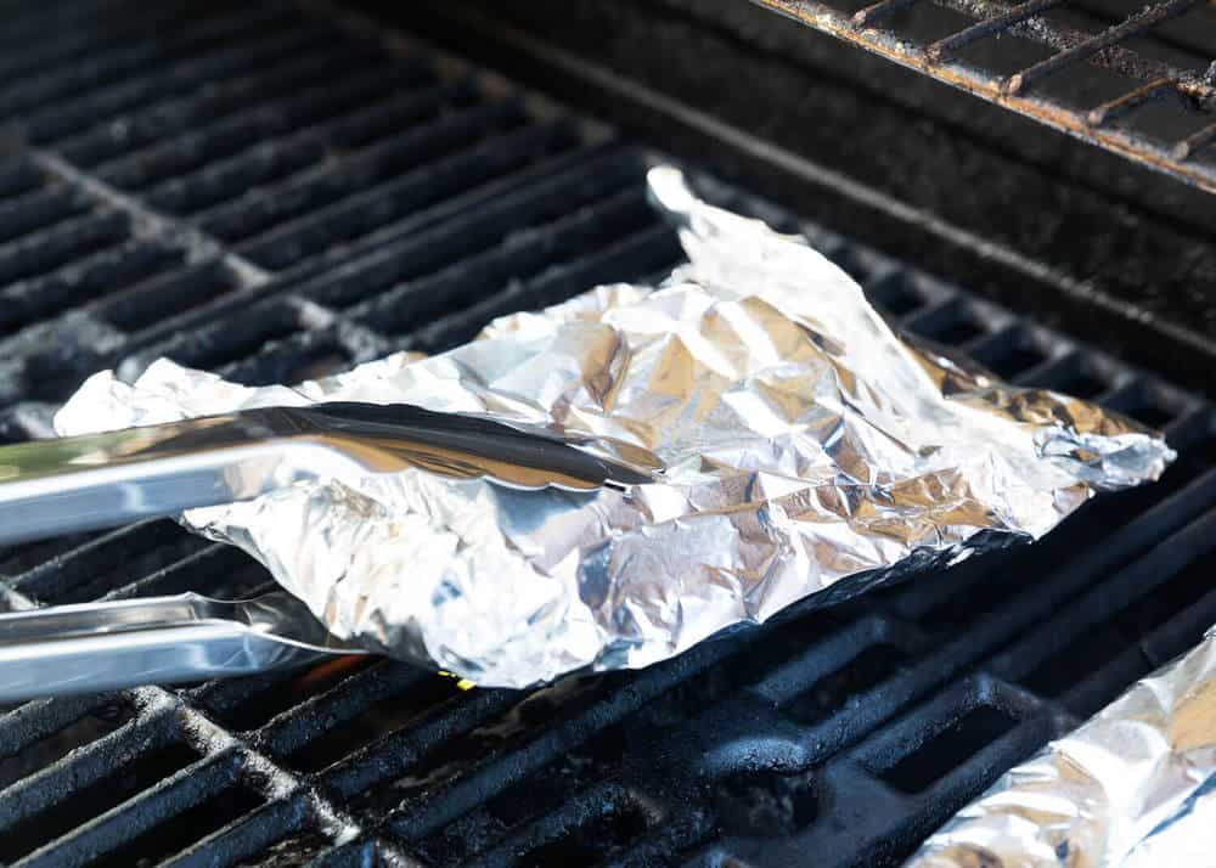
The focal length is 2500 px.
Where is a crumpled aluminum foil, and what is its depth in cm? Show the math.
Position in the image: (686, 406)
Edge pixels: (65, 432), (1163, 440)
Size in pixels = √((1163 − 65)² + (440 − 432)²) = 1098 px
Physical size ≈ 27.0 cm
Depth = focal length × physical size ÷ size in pixels = 2500 × 27.0 ÷ 1098 = 61.5 cm
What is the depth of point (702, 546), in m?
0.591
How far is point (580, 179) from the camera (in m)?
0.850
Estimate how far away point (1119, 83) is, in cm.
62.7
